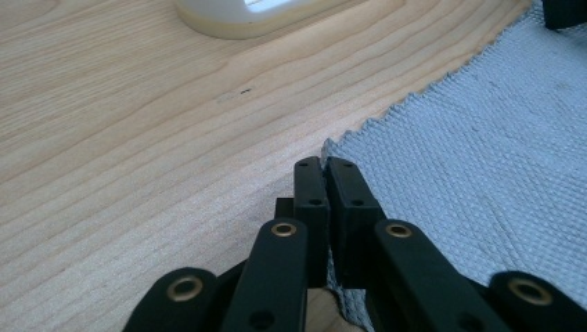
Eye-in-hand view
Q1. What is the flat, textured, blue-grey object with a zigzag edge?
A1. It is a piece of cloth.

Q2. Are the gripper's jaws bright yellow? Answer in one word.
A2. No

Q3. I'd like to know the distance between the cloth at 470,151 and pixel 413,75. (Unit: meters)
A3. Estimated: 0.049m.

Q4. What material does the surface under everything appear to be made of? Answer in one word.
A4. Wood

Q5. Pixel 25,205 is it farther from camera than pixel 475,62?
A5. No

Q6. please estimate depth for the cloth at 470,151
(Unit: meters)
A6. The cloth at 470,151 sits about 0.131m away.

